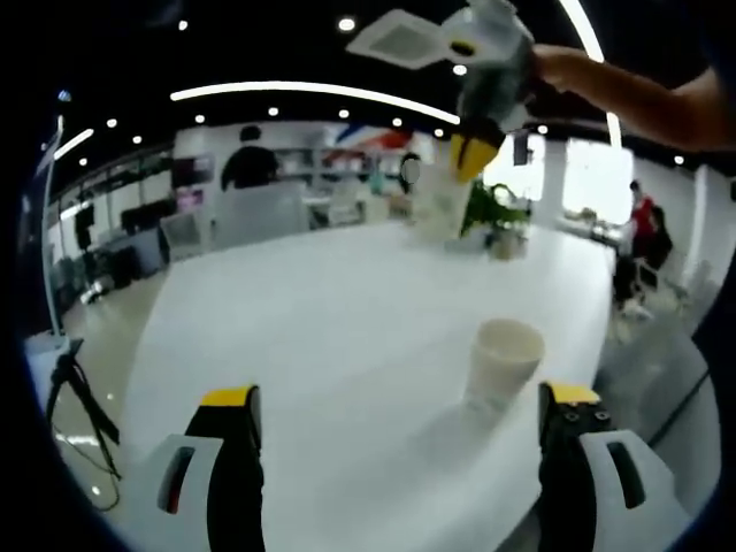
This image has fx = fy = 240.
depth of the held cup at (438, 196)
Use millimeters. 232
Camera-to-white table at (334, 334) range? Use millimeters. 405
Of the green plant at (497, 207) and pixel (197, 246), which lies nearer to the camera? green plant at (497, 207)
What's the camera depth reading for pixel (283, 439)? Use millimeters. 209
From the camera, how far is pixel (338, 196)? Use millimeters. 2875
depth of pixel (536, 257)
Use millimeters. 899
Which lies at a shorter distance from the camera: pixel (564, 242) or pixel (280, 188)? pixel (280, 188)
